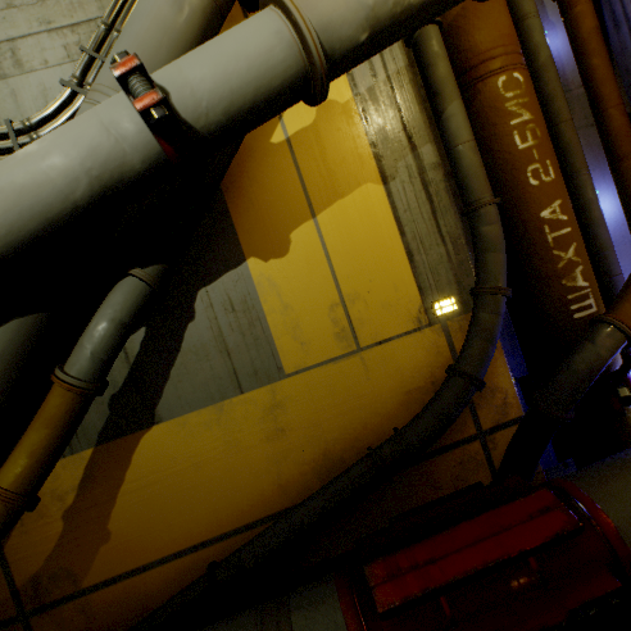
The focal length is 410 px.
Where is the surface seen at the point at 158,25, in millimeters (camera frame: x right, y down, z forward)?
(-997, -1849, 2647)

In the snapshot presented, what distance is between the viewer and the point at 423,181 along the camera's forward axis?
3.55 m

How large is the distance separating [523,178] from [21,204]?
351cm

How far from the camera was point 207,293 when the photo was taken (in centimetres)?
337

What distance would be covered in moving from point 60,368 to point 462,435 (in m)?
3.11

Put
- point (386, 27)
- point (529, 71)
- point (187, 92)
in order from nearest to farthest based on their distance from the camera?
point (187, 92) → point (386, 27) → point (529, 71)

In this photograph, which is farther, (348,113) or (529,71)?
(529,71)

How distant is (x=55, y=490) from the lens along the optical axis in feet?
10.7

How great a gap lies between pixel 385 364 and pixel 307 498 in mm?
1244

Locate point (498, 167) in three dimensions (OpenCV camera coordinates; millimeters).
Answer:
(1551, -1254, 3442)

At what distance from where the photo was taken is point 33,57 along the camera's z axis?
328 cm

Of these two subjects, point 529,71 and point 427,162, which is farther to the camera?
point 529,71

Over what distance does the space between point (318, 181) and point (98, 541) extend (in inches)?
134

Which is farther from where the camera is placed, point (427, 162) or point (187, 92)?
point (427, 162)

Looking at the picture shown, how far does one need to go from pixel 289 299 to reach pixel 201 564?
226 centimetres

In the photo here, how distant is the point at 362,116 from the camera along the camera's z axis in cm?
351

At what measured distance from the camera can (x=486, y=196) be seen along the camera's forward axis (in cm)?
332

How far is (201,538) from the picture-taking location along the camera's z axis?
3.34 metres

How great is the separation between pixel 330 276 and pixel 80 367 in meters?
1.93

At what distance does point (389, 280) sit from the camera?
3.51m

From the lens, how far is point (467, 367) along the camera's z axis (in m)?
3.27

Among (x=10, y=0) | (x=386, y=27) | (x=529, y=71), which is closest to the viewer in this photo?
(x=386, y=27)

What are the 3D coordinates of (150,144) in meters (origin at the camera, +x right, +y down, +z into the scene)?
(-0.87, -0.91, 2.20)
